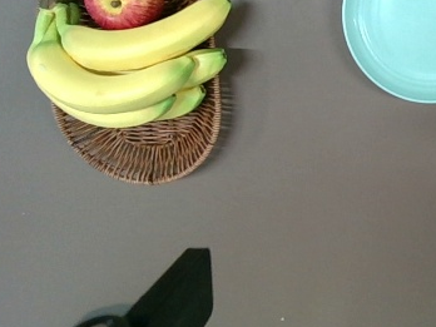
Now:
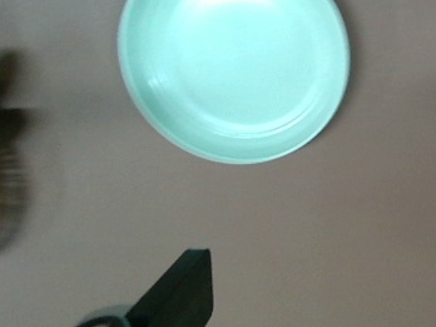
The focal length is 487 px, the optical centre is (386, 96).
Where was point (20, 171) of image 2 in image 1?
[232, 101]
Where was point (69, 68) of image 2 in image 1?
[290, 18]
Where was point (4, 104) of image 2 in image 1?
[231, 44]
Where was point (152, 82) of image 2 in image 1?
[358, 29]
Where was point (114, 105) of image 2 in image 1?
[320, 51]
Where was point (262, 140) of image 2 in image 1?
out of view
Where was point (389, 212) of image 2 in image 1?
out of view
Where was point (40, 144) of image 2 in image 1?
[253, 79]
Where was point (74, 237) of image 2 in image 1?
[264, 161]
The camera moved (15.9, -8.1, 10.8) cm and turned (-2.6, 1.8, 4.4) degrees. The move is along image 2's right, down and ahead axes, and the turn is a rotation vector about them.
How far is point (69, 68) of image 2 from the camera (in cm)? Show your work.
In image 1: (290, 18)
Lens distortion: small
Without the rotation = (290, 18) rotated by (2.6, -1.8, -4.4) degrees = (267, 3)
Parallax in x = 267 - 69 = 198 px
Pixels from centre = 267 - 386 = -119 px
Depth = (focal length * move right - pixels from centre * move ahead) / parallax = (487 * 15.9 - (-119) * 10.8) / 198 = (7743.3 - (-1285.2)) / 198 = 9028.5 / 198 = 45.6 cm
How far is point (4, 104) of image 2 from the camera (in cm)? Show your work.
In image 1: (231, 44)
Lens distortion: too large to triangulate
Depth ≈ 46.0 cm
